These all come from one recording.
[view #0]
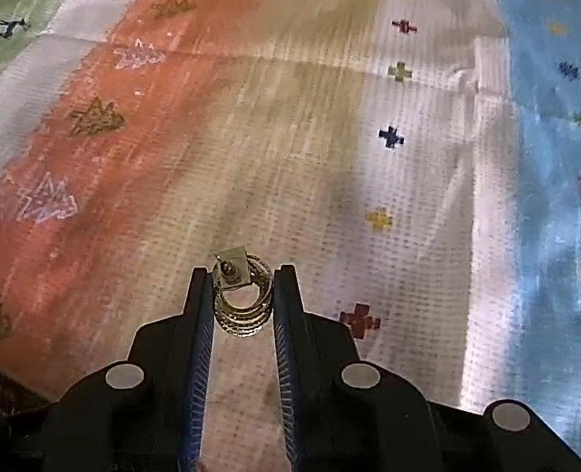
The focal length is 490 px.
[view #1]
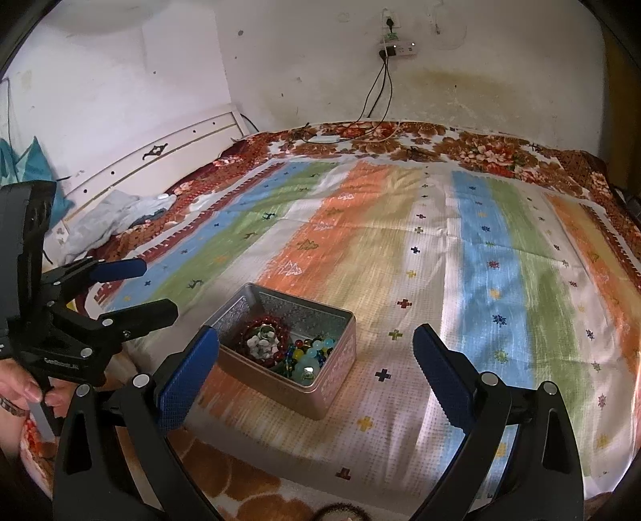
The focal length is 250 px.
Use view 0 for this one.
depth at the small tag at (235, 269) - 0.13 m
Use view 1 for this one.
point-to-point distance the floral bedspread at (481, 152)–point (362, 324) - 0.86 m
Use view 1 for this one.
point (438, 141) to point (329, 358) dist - 0.96 m
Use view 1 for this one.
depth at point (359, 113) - 1.02 m
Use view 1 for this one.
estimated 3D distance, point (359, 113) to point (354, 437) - 1.22 m
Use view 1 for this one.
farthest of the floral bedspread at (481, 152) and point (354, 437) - the floral bedspread at (481, 152)
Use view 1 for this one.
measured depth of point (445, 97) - 0.79 m
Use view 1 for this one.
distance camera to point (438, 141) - 0.82 m
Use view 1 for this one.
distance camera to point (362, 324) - 0.30 m
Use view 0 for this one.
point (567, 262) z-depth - 0.25 m
